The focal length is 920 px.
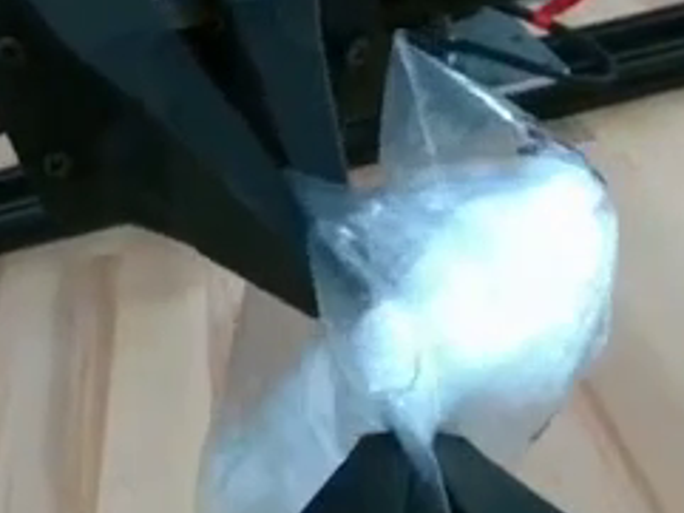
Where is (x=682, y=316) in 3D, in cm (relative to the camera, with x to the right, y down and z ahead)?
(13.3, 2.4, 36.0)

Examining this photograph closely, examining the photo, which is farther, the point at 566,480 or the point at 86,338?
the point at 86,338

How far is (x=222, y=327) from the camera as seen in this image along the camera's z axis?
0.415 meters

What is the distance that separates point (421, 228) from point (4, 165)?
52.7 centimetres

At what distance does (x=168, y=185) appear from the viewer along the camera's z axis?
148mm

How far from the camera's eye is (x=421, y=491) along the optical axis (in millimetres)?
93

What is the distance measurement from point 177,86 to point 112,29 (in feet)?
0.047

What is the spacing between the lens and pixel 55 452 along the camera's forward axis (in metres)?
0.365

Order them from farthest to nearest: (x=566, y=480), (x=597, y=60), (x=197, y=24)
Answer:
(x=597, y=60)
(x=566, y=480)
(x=197, y=24)

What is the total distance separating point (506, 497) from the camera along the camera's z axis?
3.38 inches

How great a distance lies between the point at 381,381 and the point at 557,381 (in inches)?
0.97

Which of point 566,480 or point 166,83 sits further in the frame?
point 566,480

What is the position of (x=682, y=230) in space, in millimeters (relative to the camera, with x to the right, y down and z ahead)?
(150, -11, 409)

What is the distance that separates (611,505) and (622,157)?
0.755ft

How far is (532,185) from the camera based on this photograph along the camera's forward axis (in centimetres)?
12.9

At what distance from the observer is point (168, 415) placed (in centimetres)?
37.0

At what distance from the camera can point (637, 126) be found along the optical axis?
0.497 meters

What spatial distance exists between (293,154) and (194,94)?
18 millimetres

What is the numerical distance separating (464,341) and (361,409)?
1.5 cm

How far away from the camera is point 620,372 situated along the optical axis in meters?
0.341

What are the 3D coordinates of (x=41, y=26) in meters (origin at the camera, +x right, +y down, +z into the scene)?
(-0.047, -0.035, 0.146)

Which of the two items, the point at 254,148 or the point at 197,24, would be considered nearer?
the point at 254,148

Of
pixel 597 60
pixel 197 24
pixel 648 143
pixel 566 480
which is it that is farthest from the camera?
pixel 597 60
